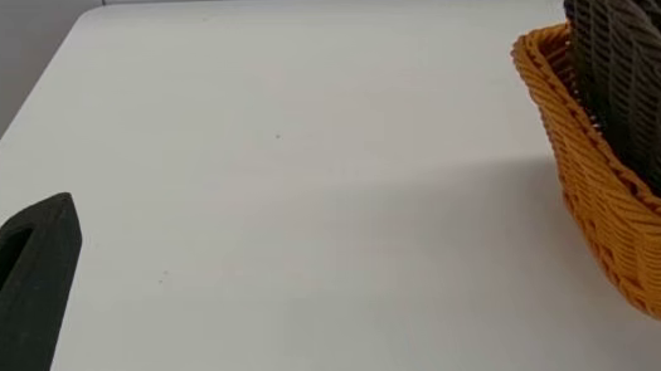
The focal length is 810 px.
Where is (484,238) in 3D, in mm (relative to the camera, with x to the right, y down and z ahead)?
(85, 30, 452)

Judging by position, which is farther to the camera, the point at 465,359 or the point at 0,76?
the point at 0,76

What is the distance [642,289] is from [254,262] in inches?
7.84

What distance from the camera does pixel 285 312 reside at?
410 mm

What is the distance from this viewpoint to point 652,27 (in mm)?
324

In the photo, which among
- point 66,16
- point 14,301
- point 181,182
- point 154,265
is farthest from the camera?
point 66,16

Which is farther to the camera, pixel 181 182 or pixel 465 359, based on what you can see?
pixel 181 182

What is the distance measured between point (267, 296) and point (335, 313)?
38 mm

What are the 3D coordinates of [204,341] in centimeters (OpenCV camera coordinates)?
(-6.2, 7.7, 39.6)

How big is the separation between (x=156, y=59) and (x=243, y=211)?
0.211 metres

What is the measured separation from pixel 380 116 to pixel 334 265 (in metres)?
0.153

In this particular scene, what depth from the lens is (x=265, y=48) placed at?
647 millimetres

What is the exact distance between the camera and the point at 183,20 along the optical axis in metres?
0.691

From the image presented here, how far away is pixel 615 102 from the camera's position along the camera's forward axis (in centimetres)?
37.4

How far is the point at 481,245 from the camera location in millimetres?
446

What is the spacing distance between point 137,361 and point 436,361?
0.143m

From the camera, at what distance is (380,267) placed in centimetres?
43.5

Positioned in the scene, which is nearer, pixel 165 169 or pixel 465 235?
pixel 465 235

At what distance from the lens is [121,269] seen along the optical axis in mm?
440

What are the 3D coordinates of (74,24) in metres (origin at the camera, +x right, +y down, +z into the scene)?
(-0.231, -0.144, 0.749)

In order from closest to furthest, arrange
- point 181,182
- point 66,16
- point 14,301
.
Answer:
point 14,301, point 181,182, point 66,16

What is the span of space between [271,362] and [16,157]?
0.254m

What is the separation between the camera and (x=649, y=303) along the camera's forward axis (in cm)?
38.7
